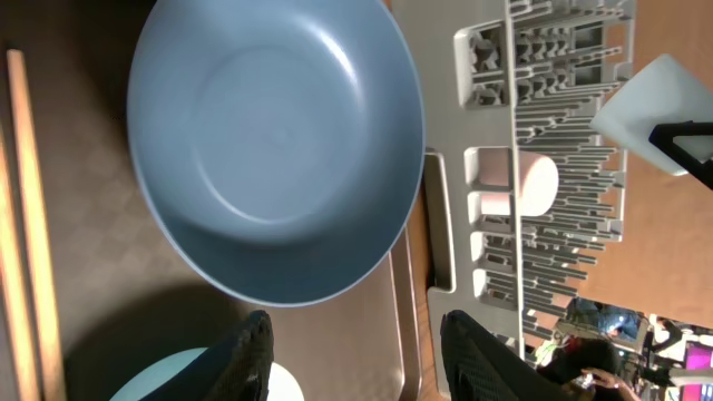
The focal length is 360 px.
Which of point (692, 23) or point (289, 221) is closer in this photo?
point (289, 221)

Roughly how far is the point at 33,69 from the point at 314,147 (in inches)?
6.19

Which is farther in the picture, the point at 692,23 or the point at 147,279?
the point at 692,23

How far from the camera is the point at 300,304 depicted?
8.20 inches

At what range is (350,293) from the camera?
12.22 inches

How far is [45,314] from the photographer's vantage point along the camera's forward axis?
0.535 ft

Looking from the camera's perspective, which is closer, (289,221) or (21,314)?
(21,314)

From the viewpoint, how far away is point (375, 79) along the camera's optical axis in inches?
10.76

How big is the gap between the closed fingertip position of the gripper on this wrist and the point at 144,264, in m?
0.15

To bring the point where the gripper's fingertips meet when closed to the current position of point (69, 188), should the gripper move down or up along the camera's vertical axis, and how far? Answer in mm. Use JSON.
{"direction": "up", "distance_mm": 39}

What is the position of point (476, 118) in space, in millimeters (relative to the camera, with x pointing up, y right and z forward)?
(68, 97, 299)

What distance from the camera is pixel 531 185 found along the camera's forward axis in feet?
1.06

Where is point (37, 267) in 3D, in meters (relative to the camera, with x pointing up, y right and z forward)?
(-0.030, -0.144, 0.160)

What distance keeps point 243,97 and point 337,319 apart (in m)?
0.19

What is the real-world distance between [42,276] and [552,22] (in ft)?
2.05

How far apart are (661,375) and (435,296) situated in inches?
102.89

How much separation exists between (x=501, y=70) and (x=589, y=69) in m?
0.46

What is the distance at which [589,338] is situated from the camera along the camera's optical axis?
228.6 centimetres

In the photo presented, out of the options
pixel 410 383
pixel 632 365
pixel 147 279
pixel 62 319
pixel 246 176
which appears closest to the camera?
pixel 62 319

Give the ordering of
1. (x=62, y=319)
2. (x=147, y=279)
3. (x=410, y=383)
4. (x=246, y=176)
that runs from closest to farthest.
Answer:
1. (x=62, y=319)
2. (x=147, y=279)
3. (x=246, y=176)
4. (x=410, y=383)

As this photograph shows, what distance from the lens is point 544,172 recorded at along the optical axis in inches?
13.03

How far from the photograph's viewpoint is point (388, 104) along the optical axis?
28.1 centimetres

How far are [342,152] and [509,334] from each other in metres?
0.24

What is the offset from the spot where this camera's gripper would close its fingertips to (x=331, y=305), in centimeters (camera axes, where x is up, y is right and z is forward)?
(-5.2, -2.1, 20.0)

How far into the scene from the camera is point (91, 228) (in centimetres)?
17.5

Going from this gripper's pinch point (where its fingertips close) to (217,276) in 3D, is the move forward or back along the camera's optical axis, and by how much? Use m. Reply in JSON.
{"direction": "forward", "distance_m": 0.083}

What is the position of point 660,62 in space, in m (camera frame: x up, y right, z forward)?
(0.115, 0.251, 0.299)
